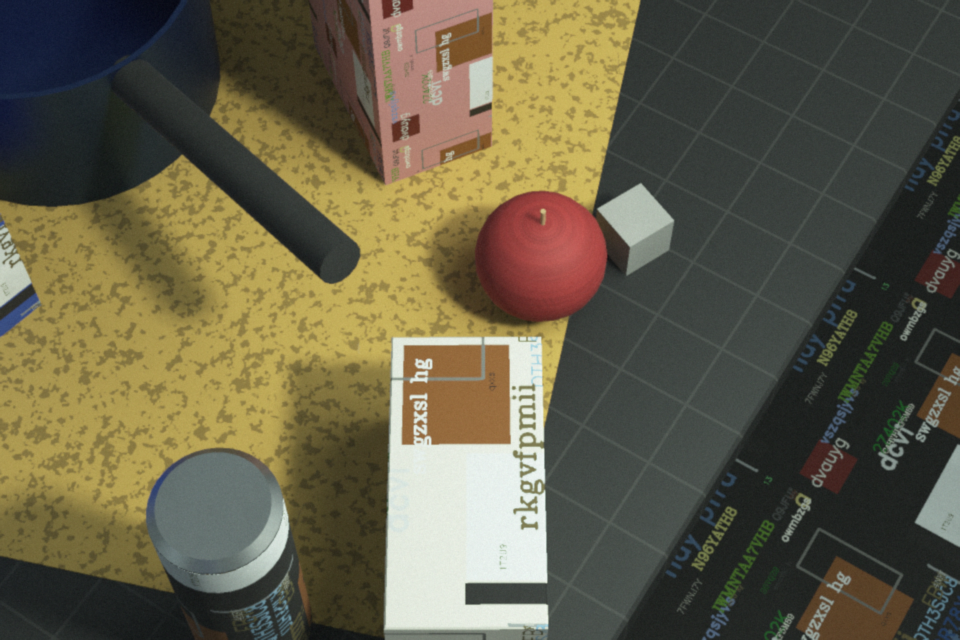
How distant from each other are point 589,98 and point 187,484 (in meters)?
0.362

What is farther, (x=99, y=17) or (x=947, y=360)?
(x=947, y=360)

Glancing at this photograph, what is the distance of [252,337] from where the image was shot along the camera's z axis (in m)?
0.840

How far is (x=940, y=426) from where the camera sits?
1.860 meters

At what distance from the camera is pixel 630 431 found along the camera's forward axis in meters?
0.814

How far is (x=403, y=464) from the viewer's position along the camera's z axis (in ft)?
2.356

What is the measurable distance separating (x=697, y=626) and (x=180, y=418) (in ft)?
3.396

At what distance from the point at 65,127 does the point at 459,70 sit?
0.194 metres

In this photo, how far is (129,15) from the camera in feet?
3.077

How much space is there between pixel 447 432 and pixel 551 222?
13.1 cm

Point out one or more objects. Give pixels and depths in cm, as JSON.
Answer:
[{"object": "box", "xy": [466, 490], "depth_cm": 71.2}, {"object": "can", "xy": [229, 548], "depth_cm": 64.0}]

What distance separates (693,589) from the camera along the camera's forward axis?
1.766 metres

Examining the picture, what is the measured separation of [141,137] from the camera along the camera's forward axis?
85.6cm

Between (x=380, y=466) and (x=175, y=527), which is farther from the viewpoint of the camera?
(x=380, y=466)

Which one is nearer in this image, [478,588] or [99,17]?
[478,588]

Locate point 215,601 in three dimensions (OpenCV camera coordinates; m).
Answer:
(-0.104, 0.111, 0.665)

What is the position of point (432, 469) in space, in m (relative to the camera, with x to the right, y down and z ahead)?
(-0.020, 0.064, 0.717)

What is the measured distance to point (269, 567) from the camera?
659 millimetres
